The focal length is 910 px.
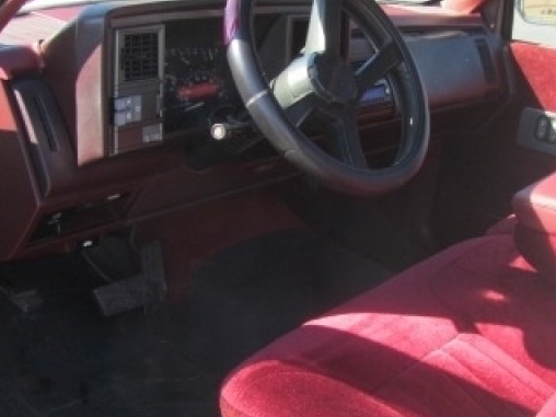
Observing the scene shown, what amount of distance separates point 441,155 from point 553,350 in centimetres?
141

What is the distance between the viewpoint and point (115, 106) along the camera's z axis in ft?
6.55

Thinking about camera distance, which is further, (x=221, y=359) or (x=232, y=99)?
(x=221, y=359)

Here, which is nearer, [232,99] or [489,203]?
[232,99]

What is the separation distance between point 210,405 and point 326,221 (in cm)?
95

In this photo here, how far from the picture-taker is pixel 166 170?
2280 millimetres

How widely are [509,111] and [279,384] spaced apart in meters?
1.83

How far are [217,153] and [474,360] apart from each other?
2.59ft

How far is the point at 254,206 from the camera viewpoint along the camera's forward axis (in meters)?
3.12

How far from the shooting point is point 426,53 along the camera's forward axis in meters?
2.89

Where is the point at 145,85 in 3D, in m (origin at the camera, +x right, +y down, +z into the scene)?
(-0.29, -0.27, 2.04)

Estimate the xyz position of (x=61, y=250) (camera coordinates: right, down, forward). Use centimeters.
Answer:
(-59, 11, 252)

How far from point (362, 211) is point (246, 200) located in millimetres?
409

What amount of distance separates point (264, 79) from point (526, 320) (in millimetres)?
820

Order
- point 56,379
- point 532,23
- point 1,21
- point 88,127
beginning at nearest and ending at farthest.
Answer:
1. point 1,21
2. point 88,127
3. point 56,379
4. point 532,23

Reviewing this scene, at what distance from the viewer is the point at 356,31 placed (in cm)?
251

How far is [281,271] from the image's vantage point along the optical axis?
305cm

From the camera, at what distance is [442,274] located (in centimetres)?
221

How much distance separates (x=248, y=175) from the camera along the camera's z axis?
8.84ft

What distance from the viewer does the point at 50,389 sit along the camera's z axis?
240cm

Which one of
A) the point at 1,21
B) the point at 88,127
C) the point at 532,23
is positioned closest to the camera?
the point at 1,21

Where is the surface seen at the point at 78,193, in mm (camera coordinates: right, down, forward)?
(-457, -34, 2112)
